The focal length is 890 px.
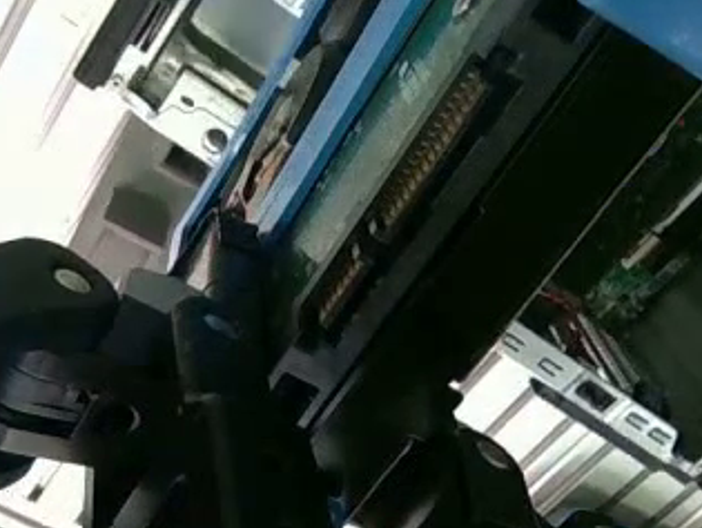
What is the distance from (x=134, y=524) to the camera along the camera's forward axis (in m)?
0.095

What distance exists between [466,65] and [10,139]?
44.1 cm

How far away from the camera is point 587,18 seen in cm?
11.5

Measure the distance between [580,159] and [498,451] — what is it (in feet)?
0.138

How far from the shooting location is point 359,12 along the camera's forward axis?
18.4cm

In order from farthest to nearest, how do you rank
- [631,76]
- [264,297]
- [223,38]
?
[223,38] → [264,297] → [631,76]

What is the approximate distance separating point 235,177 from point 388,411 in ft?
0.302

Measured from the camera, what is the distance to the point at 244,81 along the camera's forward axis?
33.8 cm

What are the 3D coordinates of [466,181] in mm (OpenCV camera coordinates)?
(15, -11, 122)

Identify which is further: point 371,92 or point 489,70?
point 371,92

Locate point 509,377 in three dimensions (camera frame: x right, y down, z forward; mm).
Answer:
(106, 78, 609)

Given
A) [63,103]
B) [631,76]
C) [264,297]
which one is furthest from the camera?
[63,103]

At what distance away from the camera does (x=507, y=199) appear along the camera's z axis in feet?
0.403

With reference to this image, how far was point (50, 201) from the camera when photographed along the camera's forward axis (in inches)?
20.61

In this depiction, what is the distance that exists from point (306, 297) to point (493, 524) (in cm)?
4.4

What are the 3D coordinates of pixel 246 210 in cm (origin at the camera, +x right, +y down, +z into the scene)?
(-2.2, -1.1, 18.4)

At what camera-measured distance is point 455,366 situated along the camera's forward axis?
0.132 m

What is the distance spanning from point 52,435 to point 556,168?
7.3 centimetres

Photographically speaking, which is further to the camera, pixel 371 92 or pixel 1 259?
pixel 371 92

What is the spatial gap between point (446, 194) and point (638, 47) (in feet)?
0.095

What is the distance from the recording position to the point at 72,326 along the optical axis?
104mm

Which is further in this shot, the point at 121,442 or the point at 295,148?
the point at 295,148

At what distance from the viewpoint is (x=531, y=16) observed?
117 millimetres
